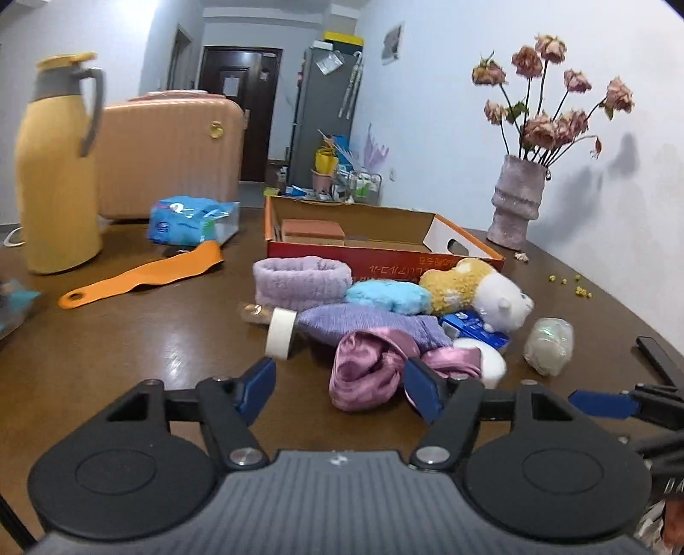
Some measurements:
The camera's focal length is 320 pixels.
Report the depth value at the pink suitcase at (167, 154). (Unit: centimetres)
47.7 cm
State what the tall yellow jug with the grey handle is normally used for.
holding and pouring drinks
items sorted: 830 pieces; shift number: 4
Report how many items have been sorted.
830 pieces
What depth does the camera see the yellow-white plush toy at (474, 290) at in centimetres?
34.7 cm
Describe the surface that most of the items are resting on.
The items are on a shiny brown tabletop.
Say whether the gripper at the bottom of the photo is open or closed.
open
